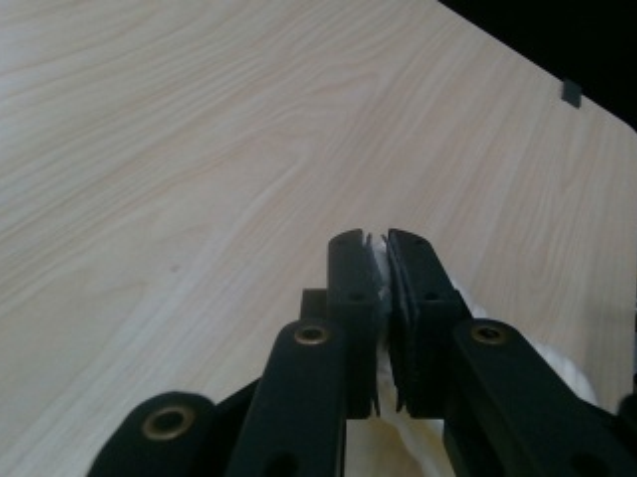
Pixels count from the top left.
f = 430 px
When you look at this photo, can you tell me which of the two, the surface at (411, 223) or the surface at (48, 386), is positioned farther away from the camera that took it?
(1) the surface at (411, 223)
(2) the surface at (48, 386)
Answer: (1)
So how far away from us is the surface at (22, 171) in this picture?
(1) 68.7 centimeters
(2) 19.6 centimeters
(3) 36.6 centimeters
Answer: (2)
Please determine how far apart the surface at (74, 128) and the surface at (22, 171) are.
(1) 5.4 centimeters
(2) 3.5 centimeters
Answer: (2)
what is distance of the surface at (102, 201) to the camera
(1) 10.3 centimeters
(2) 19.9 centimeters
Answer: (2)
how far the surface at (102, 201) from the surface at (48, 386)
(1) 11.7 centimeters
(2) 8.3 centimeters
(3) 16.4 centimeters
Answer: (2)
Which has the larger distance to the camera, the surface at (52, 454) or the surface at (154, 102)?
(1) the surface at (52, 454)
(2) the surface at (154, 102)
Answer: (2)
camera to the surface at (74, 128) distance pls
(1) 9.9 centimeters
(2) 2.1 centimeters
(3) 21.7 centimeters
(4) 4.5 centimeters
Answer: (3)
